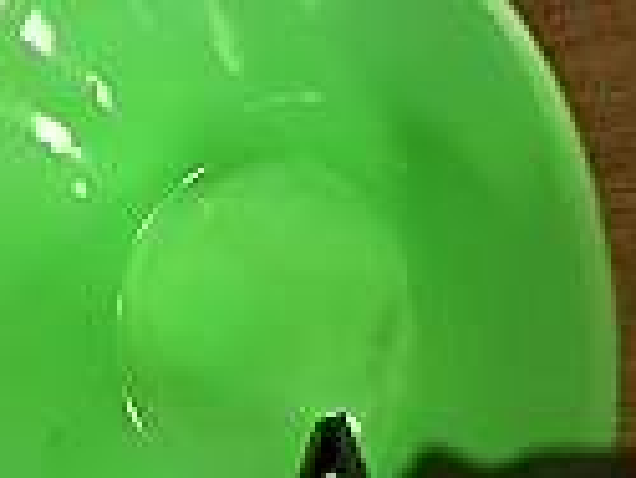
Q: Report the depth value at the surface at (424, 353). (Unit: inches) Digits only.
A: 5.0
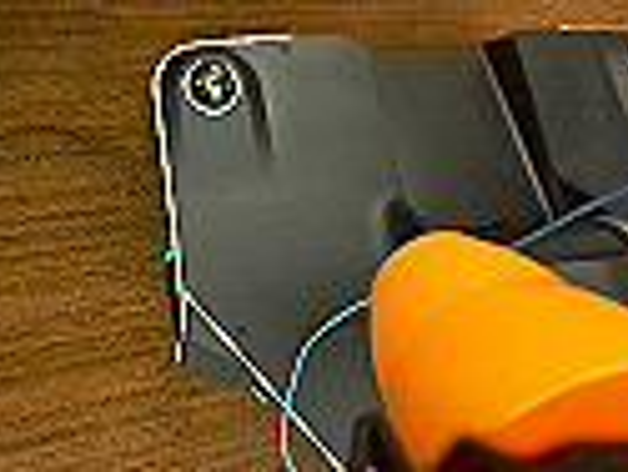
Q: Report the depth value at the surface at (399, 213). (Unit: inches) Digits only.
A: 17.7
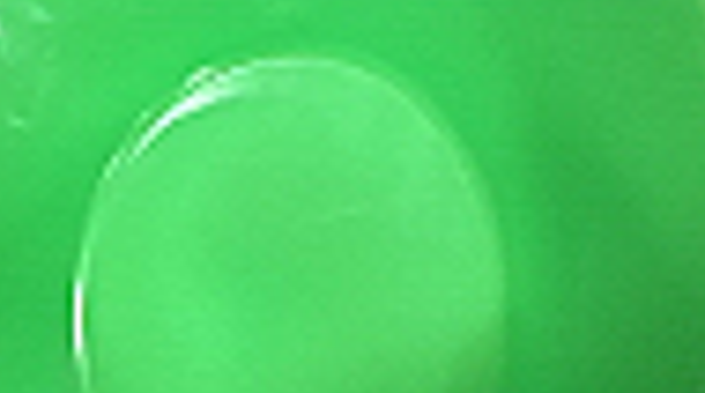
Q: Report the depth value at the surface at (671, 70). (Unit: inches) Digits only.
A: 3.3
